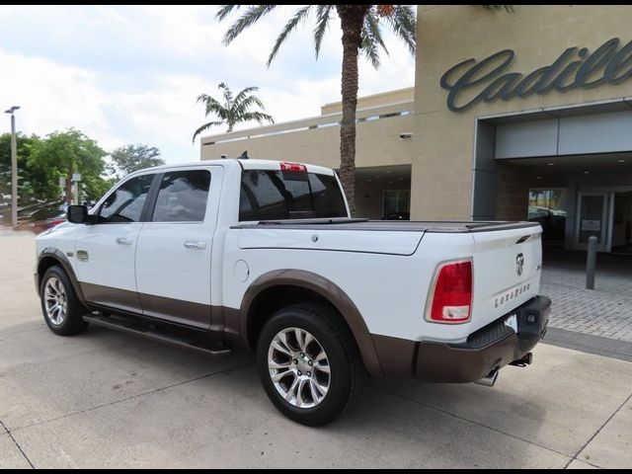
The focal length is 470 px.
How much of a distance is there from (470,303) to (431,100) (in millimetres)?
11040

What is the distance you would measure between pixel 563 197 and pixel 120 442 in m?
21.0

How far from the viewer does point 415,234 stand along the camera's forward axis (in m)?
2.85

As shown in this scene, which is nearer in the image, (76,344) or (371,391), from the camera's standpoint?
(371,391)

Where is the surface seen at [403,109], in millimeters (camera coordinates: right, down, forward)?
(2871, -4201, 15594)

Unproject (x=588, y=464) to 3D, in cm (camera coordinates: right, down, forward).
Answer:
(168, 141, 294)

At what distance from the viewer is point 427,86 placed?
12.9 metres

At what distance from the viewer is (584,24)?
10.2 m

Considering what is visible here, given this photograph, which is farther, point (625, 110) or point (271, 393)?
point (625, 110)

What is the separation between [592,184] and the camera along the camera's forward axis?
1773 cm

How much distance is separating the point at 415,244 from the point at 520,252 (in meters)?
1.20

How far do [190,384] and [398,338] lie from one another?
6.85 feet

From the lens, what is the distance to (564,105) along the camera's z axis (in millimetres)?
10555

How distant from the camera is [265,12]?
42.0 feet

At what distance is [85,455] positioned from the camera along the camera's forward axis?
2936 mm

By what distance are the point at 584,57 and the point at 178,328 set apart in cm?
1038

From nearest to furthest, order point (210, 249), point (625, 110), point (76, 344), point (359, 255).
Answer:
point (359, 255)
point (210, 249)
point (76, 344)
point (625, 110)

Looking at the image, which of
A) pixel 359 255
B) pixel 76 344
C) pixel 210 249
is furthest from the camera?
pixel 76 344

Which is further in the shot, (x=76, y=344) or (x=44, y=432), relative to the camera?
(x=76, y=344)

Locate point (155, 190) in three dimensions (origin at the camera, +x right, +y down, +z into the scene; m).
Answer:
(-1.55, -0.45, 4.59)

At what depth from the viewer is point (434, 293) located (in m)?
2.76

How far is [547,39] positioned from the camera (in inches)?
424

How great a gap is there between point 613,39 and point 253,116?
23250 millimetres
